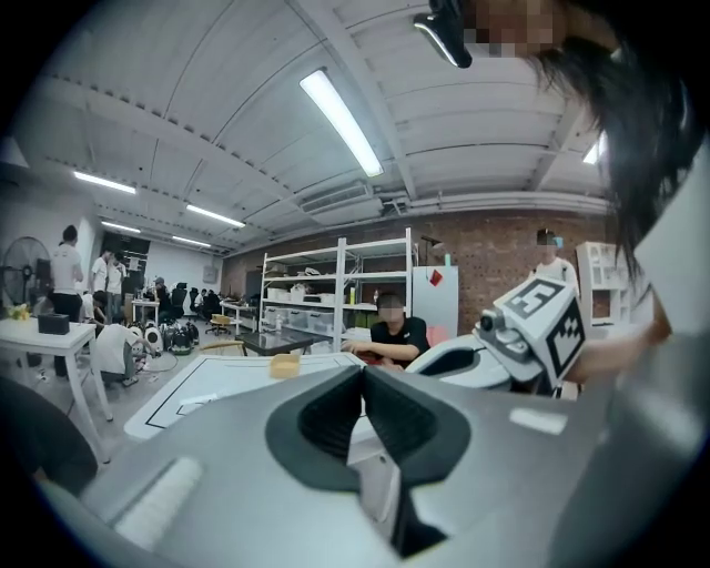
Give the depth of the point at (203, 333) relative to the camera. In m, please. Reply in plain English. -> About 3.39 m from the camera.
How far away from the viewer does the point at (381, 199) sit? In m, please. Reply in plain English. -> 2.51 m, roughly.
What is the depth value of the point at (328, 307)? In m, please. Reply in plain English. -> Somewhere near 2.73 m.
From where the camera sits, does the point at (202, 275) lie nearer than the point at (489, 195)? Reply YES or NO. -> NO.
How far do you reckon the point at (202, 275) is from the point at (381, 199)? In m, please. Reply in plain English. -> I'd say 6.37 m.
Compute the depth of the point at (398, 202) in camera coordinates. In m, please. Reply in plain English. -> Somewhere near 2.41 m.
How much distance separates the camera from the point at (470, 302)? In m, please. Reply in plain English. -> About 2.19 m from the camera.
